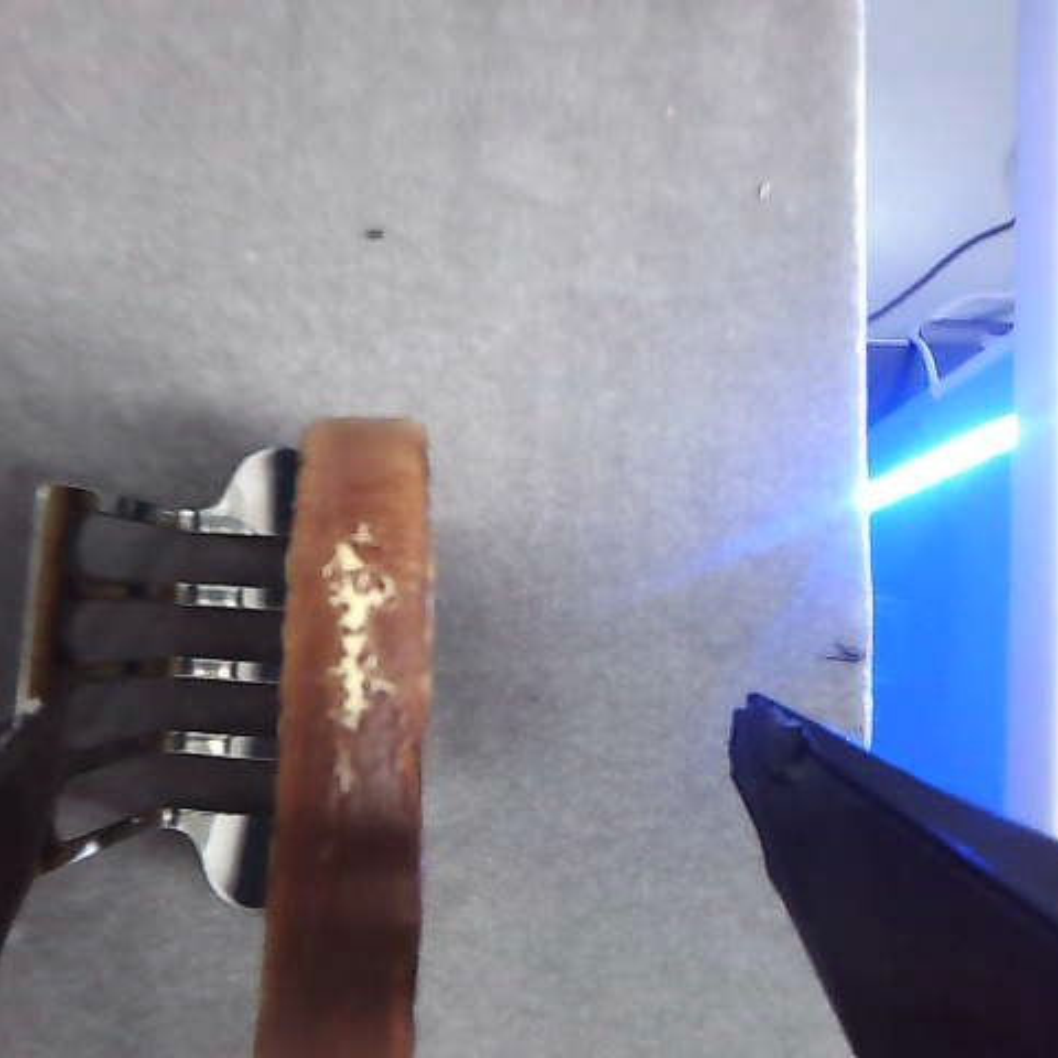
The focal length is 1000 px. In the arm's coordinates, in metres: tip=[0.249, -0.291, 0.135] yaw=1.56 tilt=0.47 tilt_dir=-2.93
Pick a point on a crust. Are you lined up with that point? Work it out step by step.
Crust: at (353, 730)
Where the gripper would land: (401, 732)
Offset right in the picture ≈ -0.004 m
Offset up in the picture ≈ 0.002 m
Picture right, in the arm's axes = (cos(yaw), sin(yaw)) = (cos(1.56), sin(1.56)) = (0.011, 1.000)
Picture up, in the arm's axes = (-sin(yaw), cos(yaw)) = (-1.000, 0.011)
Move = offset right × picture right + offset up × picture up = -0.004 × (0.011, 1.000) + 0.002 × (-1.000, 0.011) = (-0.002, -0.004) m
Target = tip + move = (0.249, -0.291) + (-0.002, -0.004) = (0.247, -0.295) m
Length of the move = √((-0.002)² + (-0.004)²) = 0.004 m
Lined up (within 0.02 m)? 0.004 < 0.02, so yes
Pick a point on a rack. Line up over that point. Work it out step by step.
Rack: at (155, 664)
Where the gripper would land: (401, 732)
Offset right in the picture ≈ -0.078 m
Offset up in the picture ≈ 0.005 m
Picture right, in the arm's axes = (cos(yaw), sin(yaw)) = (cos(1.56), sin(1.56)) = (0.011, 1.000)
Picture up, in the arm's axes = (-sin(yaw), cos(yaw)) = (-1.000, 0.011)
Move = offset right × picture right + offset up × picture up = -0.078 × (0.011, 1.000) + 0.005 × (-1.000, 0.011) = (-0.006, -0.078) m
Target = tip + move = (0.249, -0.291) + (-0.006, -0.078) = (0.243, -0.369) m
Length of the move = √((-0.006)² + (-0.078)²) = 0.078 m
Lined up to begin with (within 0.02 m)? 0.078 ≥ 0.02, so no
